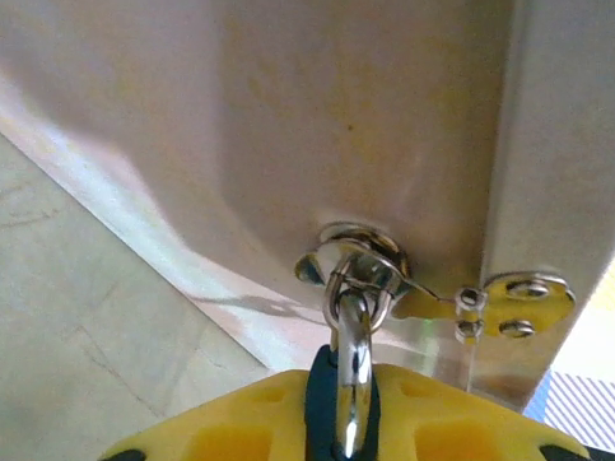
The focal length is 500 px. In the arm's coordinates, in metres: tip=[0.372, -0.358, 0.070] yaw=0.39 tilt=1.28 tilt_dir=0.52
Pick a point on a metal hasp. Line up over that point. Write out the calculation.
Metal hasp: pixel (367, 268)
Where the gripper would land: (121, 351)
Gap right in the image ≈ -0.010 m (as if seen from straight overhead; perspective puts the point's pixel right of the landing spot)
Gap up in the image ≈ 0.031 m
Image right, in the arm's axes = (cos(yaw), sin(yaw)) = (cos(0.39), sin(0.39)) = (0.925, 0.380)
Image up, in the arm's axes = (-sin(yaw), cos(yaw)) = (-0.380, 0.925)
Move = gap right × image right + gap up × image up = -0.010 × (0.925, 0.380) + 0.031 × (-0.380, 0.925) = (-0.021, 0.025) m
Goal = tip + move = (0.372, -0.358) + (-0.021, 0.025) = (0.351, -0.333) m
Distance to move = √((-0.021)² + 0.025²) = 0.033 m
Lined up already (within 0.02 m)? 0.033 ≥ 0.02, so no
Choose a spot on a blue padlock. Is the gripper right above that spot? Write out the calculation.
Blue padlock: pixel (350, 387)
Where the gripper would land: (121, 351)
Gap right in the image ≈ -0.019 m (as if seen from straight overhead; perspective puts the point's pixel right of the landing spot)
Gap up in the image ≈ 0.017 m (as if seen from straight overhead; perspective puts the point's pixel below the landing spot)
Image right, in the arm's axes = (cos(yaw), sin(yaw)) = (cos(0.39), sin(0.39)) = (0.925, 0.380)
Image up, in the arm's axes = (-sin(yaw), cos(yaw)) = (-0.380, 0.925)
Move = gap right × image right + gap up × image up = -0.019 × (0.925, 0.380) + 0.017 × (-0.380, 0.925) = (-0.024, 0.009) m
Goal = tip + move = (0.372, -0.358) + (-0.024, 0.009) = (0.348, -0.349) m
Distance to move = √((-0.024)² + 0.009²) = 0.026 m
Lined up (within 0.02 m)? 0.026 ≥ 0.02, so no
